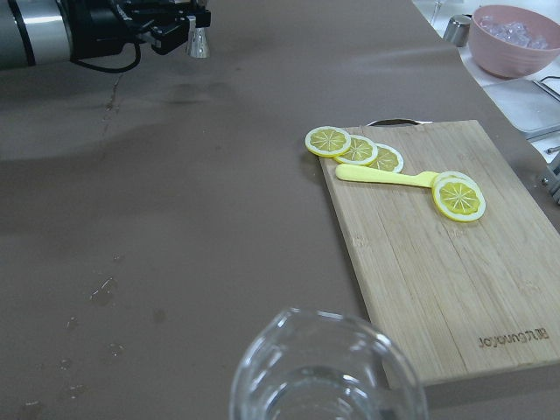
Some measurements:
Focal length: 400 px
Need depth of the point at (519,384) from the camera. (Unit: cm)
35.7 centimeters
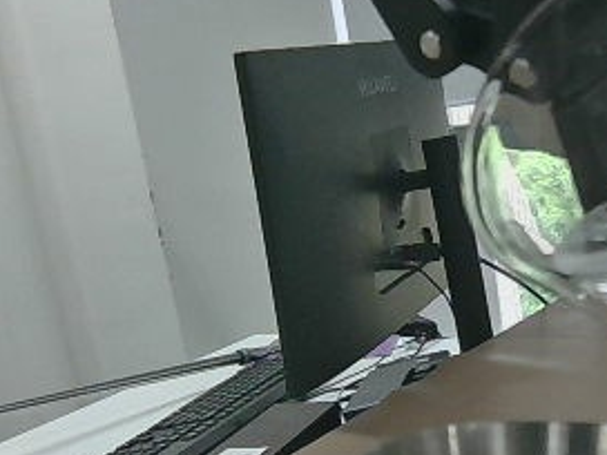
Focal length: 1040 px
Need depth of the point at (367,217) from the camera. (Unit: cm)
111.4 centimeters
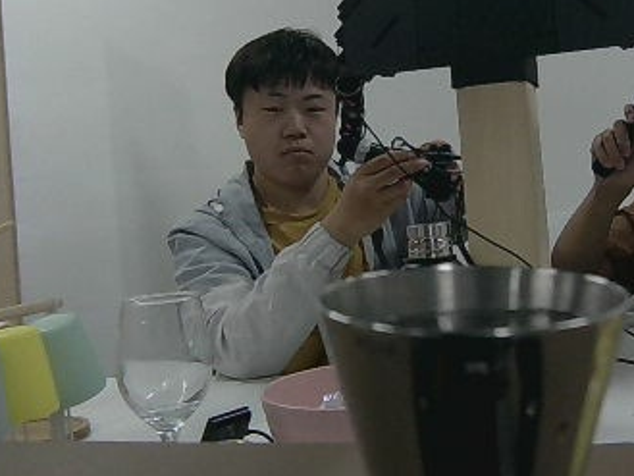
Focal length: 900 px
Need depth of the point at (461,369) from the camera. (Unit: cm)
11.2 centimeters
